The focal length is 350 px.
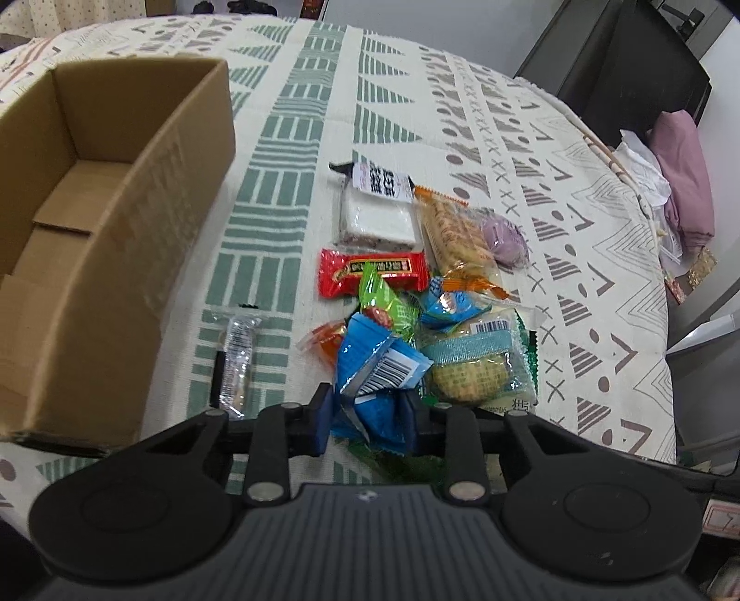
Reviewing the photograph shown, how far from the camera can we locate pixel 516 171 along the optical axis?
1.100 feet

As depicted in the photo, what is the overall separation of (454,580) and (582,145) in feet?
1.765

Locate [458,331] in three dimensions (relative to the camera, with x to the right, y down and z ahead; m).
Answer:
(0.051, 0.013, 0.189)

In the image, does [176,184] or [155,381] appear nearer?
[176,184]

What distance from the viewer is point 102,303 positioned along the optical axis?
0.299 feet

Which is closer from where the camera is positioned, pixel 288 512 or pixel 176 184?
pixel 288 512

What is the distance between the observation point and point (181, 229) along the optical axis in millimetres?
151

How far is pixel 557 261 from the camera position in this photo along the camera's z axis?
0.931ft

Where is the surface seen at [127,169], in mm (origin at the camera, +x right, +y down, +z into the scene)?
(-176, -101, 192)

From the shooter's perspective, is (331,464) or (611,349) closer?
(331,464)

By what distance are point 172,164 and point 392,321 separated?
0.131m

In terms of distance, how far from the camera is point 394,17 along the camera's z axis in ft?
3.467

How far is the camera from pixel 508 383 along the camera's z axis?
17.3cm

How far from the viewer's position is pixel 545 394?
218mm

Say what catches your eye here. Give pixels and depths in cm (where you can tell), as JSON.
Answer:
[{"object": "red bar", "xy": [339, 275], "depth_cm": 19.8}, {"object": "brown cardboard box", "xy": [116, 208], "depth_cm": 9.0}, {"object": "white bar", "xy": [377, 217], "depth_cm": 21.9}, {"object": "teal cookie pack", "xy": [472, 365], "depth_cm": 17.7}, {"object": "clear-wrapped stick", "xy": [236, 361]}, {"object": "purple bun", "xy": [504, 241], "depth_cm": 24.6}]

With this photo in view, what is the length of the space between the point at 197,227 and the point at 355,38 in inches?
17.38

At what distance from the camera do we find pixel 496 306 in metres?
0.200

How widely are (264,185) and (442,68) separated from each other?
0.380 meters
